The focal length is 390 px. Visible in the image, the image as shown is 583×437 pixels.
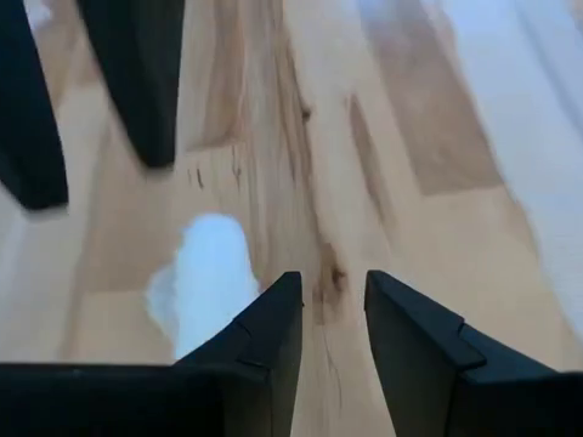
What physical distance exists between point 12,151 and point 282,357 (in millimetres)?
76

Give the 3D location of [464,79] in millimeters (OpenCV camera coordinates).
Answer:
(104, -84, 237)

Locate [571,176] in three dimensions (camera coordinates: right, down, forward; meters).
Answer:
(0.139, -0.021, 0.195)

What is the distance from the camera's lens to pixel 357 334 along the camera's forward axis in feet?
0.561

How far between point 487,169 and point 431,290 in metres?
0.075

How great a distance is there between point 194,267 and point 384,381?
131 mm

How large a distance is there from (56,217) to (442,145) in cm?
22.3

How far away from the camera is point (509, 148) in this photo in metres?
0.208

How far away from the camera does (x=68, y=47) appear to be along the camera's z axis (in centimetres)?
30.9

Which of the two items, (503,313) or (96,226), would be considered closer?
(503,313)

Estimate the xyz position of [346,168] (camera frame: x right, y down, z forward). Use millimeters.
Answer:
(30, -27, 216)

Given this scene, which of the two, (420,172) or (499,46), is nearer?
(420,172)

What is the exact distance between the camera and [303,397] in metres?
0.161

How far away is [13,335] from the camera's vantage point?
19.1 cm

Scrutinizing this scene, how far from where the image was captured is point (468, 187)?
200 millimetres

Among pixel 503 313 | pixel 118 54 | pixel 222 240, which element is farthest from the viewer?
pixel 222 240

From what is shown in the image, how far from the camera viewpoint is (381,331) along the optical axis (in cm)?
8.6

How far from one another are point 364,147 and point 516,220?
0.278ft

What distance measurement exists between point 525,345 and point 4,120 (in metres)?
0.191

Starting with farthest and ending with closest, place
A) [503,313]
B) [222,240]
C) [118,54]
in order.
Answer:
[222,240]
[503,313]
[118,54]

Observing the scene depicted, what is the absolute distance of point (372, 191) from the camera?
0.677ft

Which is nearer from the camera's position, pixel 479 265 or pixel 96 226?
pixel 479 265

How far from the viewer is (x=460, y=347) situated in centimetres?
6.3
